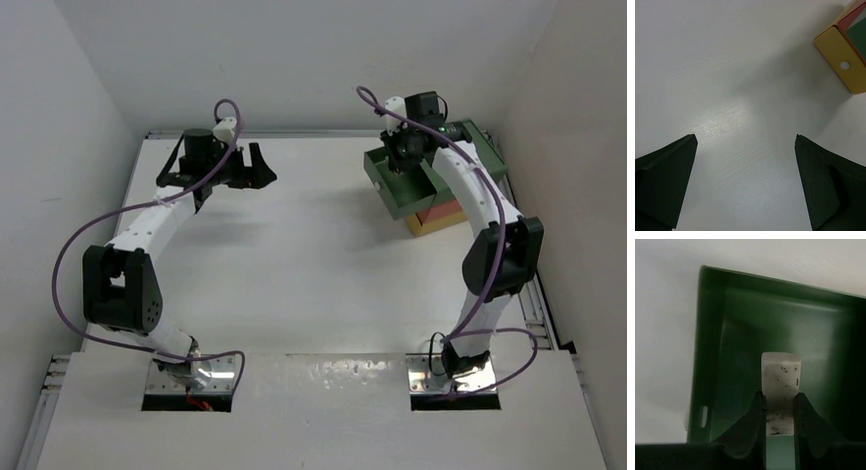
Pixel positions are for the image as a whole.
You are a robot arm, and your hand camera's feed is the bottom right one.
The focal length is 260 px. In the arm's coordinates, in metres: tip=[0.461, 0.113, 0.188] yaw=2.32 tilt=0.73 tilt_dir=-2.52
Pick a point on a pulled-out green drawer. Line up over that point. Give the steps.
Pulled-out green drawer: at (736, 331)
Going straight down, the gripper lands at: (781, 396)
Error right in the picture ≈ -0.028 m
Error up in the picture ≈ 0.037 m
Picture right, in the arm's axes = (cos(yaw), sin(yaw)) = (cos(2.32), sin(2.32)) = (-0.681, 0.732)
Picture up, in the arm's axes = (-sin(yaw), cos(yaw)) = (-0.732, -0.681)
Move = error right · picture right + error up · picture up = -0.028 · (-0.681, 0.732) + 0.037 · (-0.732, -0.681) = (-0.008, -0.046) m
Target = tip + move = (0.461, 0.113) + (-0.008, -0.046) = (0.453, 0.067) m
Length of the move = √((-0.008)² + (-0.046)²) = 0.047 m
Lined up already (within 0.02 m)? 0.047 ≥ 0.02, so no
